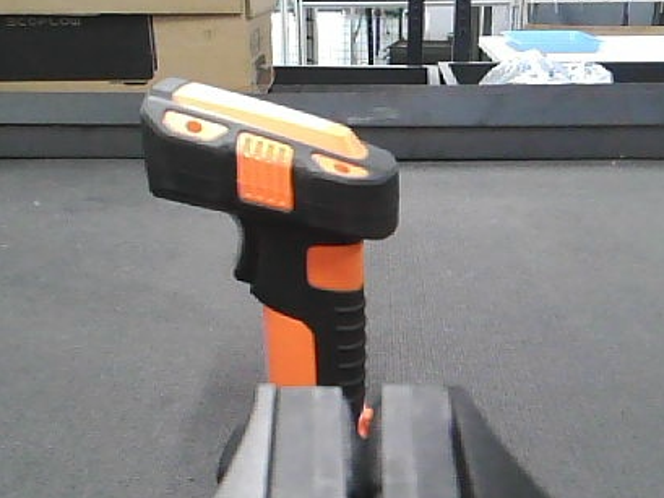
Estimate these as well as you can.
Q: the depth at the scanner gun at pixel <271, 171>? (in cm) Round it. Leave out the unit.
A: 30
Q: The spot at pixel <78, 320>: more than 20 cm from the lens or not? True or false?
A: true
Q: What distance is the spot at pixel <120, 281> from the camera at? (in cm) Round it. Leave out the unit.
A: 61
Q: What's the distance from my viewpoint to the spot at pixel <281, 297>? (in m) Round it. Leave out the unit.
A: 0.33
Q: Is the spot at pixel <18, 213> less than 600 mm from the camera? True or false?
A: false
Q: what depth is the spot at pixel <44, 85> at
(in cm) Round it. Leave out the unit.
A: 96
